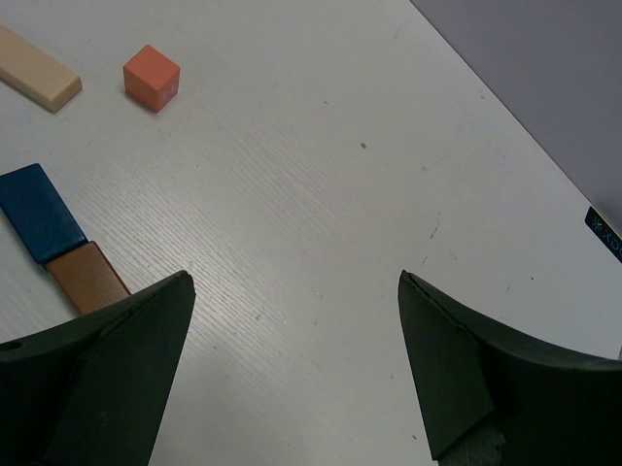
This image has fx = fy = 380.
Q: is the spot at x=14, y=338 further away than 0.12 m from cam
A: yep
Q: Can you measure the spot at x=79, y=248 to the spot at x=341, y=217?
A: 0.205 m
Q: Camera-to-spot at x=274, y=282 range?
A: 0.304 m
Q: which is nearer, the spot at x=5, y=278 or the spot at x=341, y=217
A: the spot at x=5, y=278
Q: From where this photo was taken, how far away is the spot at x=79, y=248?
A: 0.233 m
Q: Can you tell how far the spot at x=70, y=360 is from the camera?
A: 0.074 m
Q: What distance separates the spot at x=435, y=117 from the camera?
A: 0.428 m
